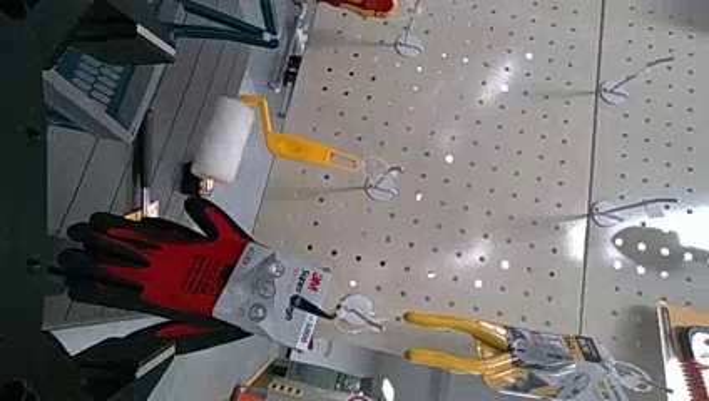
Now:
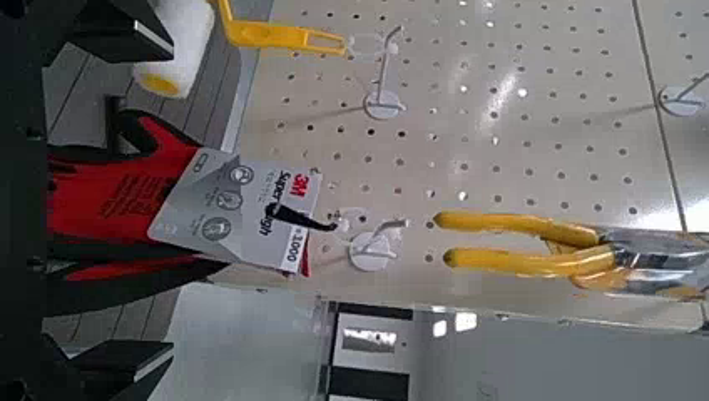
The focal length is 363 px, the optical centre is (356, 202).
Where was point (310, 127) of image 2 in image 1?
[321, 200]
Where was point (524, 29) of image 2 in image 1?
[504, 129]
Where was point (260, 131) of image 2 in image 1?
[280, 198]
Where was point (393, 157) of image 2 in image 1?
[383, 234]
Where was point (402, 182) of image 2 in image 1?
[386, 256]
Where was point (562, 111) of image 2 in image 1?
[518, 211]
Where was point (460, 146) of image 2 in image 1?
[435, 231]
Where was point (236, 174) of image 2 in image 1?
[272, 268]
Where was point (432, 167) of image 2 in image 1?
[411, 247]
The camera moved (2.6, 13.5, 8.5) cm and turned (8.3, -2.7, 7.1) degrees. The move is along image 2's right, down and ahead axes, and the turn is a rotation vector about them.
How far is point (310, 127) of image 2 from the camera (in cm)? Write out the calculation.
Match in image 1: (321, 200)
Lens distortion: small
Corrected for the turn = (321, 200) rotated by (-8.3, 2.7, -7.1) degrees = (341, 256)
Parallax in y = 256 - 127 = 129 px
Pixels from centre = 256 - 202 = 54 px
Depth = (focal length * move down - pixels from centre * move ahead) / parallax = (363 * 13.5 - 54 * 8.5) / 129 = (4900.5 - 459) / 129 = 4441.5 / 129 = 34.4 cm
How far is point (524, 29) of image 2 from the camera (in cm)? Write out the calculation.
Match in image 1: (504, 129)
Lens distortion: small
Corrected for the turn = (504, 129) rotated by (-8.3, 2.7, -7.1) degrees = (514, 163)
Parallax in y = 163 - 29 = 134 px
Pixels from centre = 163 - 202 = -39 px
Depth = (focal length * move down - pixels from centre * move ahead) / parallax = (363 * 13.5 - (-39) * 8.5) / 134 = (4900.5 - (-331.5)) / 134 = 5232 / 134 = 39.0 cm
